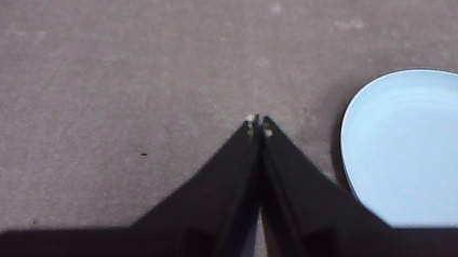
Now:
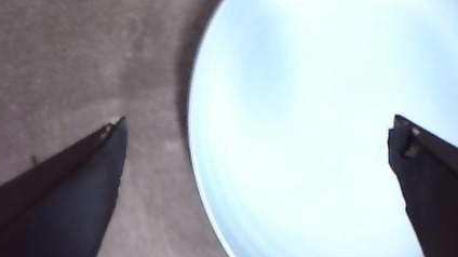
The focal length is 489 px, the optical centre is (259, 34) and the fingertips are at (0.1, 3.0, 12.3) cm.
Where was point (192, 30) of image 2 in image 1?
[340, 114]
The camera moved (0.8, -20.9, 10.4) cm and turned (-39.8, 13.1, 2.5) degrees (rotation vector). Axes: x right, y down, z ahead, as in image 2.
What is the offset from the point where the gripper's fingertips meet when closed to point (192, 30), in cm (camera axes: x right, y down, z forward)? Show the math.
Match in image 1: (340, 114)
Lens distortion: small
With the camera's turn undone = (340, 114) rotated by (39.8, -13.1, -2.5) degrees = (221, -256)
Shift in y = -256 - 30 = -286 px
Pixels from centre = -256 - 34 = -290 px
Depth = (focal length × move down - pixels from centre × move ahead) / shift = (489 × (-20.9) - (-290) × 10.4) / (-286) = (-10220.1 - (-3016)) / (-286) = -7204.1 / (-286) = 25.2 cm
Right of the camera = (x - centre x) × depth / focal length = (192 - 259) × 25.2 / 489 = -3.5 cm
Down from the camera = (y - centre y) × depth / focal length = (30 - 34) × 25.2 / 489 = -0.2 cm
Offset = (right, down, depth) - fingertips = (-3.5, -0.2, 25.2) - (0.1, 3.0, 12.3) = (-3.6, -3.2, 12.9) cm
Would closing now pinch that exact spot? no
